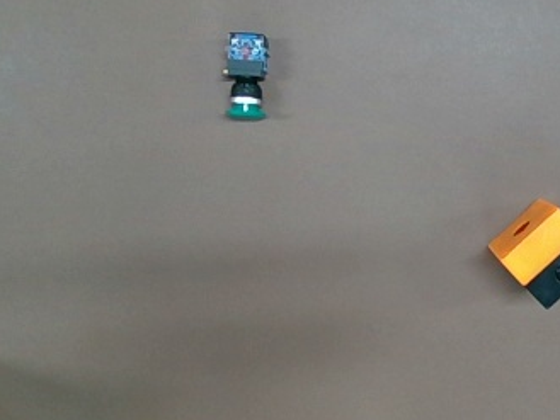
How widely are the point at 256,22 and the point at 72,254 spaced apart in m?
0.30

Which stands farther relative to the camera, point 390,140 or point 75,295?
point 75,295

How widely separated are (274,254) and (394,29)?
0.823 feet

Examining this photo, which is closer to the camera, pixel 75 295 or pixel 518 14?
pixel 518 14

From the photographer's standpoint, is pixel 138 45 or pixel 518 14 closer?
pixel 518 14

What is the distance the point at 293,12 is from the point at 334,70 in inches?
2.63

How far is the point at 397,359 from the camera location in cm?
67.1

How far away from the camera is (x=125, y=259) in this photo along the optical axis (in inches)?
27.57

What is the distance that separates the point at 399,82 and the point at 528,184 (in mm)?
163

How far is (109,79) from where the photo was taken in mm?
677

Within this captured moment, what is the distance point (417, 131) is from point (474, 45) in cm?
9.9

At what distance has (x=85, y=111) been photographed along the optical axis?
26.98 inches

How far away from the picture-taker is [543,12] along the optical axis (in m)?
0.60

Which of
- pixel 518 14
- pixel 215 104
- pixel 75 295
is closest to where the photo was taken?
pixel 518 14

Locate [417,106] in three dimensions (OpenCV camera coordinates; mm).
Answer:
(135, -101, 632)

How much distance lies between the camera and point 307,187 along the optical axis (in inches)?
26.03

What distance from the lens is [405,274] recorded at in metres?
0.66

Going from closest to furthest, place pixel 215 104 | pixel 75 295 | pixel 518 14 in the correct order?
pixel 518 14
pixel 215 104
pixel 75 295

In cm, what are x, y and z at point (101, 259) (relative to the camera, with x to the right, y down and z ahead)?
(-17.8, 5.0, 70.4)

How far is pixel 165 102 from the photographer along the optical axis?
26.45 inches

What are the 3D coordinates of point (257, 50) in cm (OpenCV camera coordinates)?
(-1.8, -14.6, 61.5)

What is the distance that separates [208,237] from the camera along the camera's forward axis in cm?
68.4

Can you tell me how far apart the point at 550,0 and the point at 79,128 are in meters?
0.48
